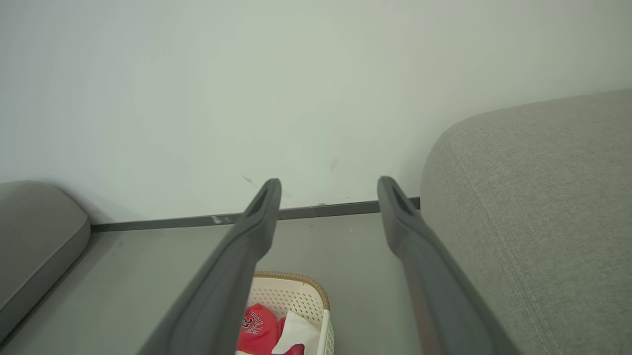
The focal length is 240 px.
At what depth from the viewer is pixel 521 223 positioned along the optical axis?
219 mm

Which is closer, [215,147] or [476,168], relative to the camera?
[476,168]

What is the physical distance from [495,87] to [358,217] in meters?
0.461

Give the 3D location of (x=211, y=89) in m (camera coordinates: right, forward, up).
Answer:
(-0.237, 0.546, 0.196)

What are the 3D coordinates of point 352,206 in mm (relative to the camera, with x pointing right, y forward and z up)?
(106, 728, -89)

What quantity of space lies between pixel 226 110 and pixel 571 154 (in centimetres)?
59.5

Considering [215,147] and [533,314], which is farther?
[215,147]

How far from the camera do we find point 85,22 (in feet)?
1.594

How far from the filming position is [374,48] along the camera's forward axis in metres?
0.445

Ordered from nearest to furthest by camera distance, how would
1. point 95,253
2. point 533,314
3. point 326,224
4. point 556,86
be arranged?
point 533,314 < point 556,86 < point 326,224 < point 95,253

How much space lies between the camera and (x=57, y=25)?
19.55 inches

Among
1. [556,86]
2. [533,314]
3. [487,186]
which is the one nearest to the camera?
[533,314]

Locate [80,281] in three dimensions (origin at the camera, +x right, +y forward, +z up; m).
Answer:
(-0.833, 0.821, -0.372)

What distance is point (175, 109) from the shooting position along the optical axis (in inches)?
23.48

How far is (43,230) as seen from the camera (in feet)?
2.563

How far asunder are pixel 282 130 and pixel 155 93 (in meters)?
0.314

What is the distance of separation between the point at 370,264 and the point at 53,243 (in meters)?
1.062

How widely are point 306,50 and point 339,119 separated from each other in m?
0.159

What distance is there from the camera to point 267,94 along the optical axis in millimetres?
534

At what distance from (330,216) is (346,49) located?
1.580 feet

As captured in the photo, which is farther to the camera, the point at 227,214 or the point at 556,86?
the point at 227,214

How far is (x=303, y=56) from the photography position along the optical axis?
47.3 centimetres

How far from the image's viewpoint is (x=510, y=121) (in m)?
0.324
